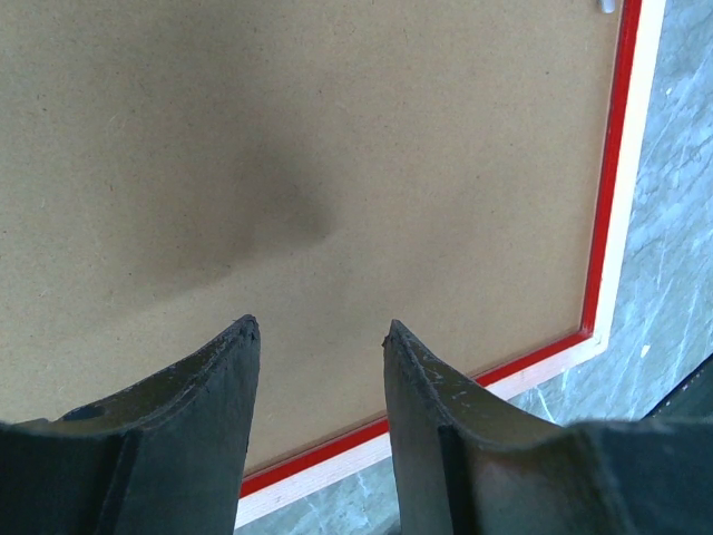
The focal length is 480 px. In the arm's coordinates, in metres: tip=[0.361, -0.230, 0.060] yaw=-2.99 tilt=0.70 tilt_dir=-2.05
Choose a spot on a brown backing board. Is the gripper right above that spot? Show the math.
Brown backing board: at (167, 166)
Where the gripper would land: (281, 286)
Error right in the picture: about -0.036 m
Error up in the picture: about 0.047 m
Picture right, in the arm's axes = (cos(yaw), sin(yaw)) = (cos(-2.99), sin(-2.99)) = (-0.989, -0.151)
Picture up, in the arm's axes = (-sin(yaw), cos(yaw)) = (0.151, -0.989)
Move = error right * picture right + error up * picture up = -0.036 * (-0.989, -0.151) + 0.047 * (0.151, -0.989) = (0.043, -0.041) m
New position = tip + move = (0.361, -0.230) + (0.043, -0.041) = (0.404, -0.271) m
Length of the move = sqrt(0.043^2 + (-0.041)^2) = 0.059 m
Lined up (within 0.02 m)? 0.059 >= 0.02, so no
